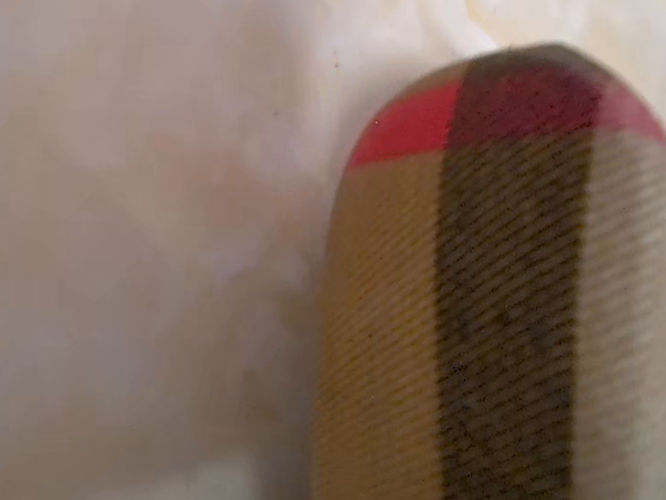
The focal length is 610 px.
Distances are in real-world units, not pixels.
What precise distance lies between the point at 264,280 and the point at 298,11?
0.171ft

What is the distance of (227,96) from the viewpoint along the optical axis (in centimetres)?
11.6

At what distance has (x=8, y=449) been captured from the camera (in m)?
0.093

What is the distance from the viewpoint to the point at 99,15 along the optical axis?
0.332 feet

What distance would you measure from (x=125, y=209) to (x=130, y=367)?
0.085ft

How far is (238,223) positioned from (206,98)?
0.023 m

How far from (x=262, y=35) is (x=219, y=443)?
0.074m

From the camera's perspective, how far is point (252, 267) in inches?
4.70

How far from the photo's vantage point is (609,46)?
0.628 ft

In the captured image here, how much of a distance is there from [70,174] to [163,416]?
0.043 m

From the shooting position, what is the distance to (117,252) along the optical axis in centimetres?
10.3

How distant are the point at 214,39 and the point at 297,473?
8.2cm

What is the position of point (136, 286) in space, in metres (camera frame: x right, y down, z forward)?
(-0.035, 0.006, 0.105)

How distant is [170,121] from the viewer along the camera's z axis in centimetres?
10.9

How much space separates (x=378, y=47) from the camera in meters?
0.138

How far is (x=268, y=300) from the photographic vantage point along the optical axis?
0.122 meters

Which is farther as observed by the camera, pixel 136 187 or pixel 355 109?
pixel 355 109

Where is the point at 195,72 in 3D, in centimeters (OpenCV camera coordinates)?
(-2.6, -3.1, 11.2)

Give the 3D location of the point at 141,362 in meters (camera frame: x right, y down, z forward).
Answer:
(-0.034, 0.019, 0.106)

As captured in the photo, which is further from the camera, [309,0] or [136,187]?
[309,0]
